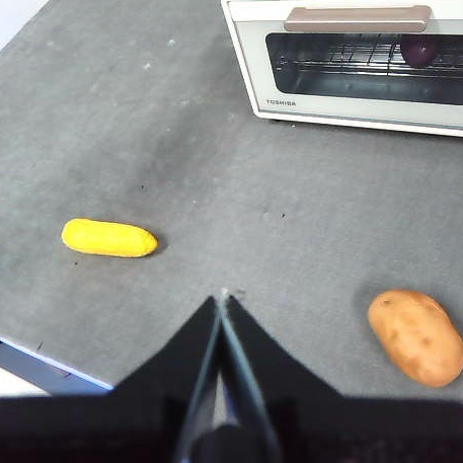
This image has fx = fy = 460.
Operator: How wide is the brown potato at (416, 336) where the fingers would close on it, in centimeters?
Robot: I'd say 6.2 cm.
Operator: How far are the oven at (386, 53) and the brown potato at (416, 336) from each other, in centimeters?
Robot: roughly 28.9 cm
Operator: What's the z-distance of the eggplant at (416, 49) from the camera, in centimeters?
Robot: Looks like 46.2 cm.
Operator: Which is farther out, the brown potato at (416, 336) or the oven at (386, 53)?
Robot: The oven sits farther back.
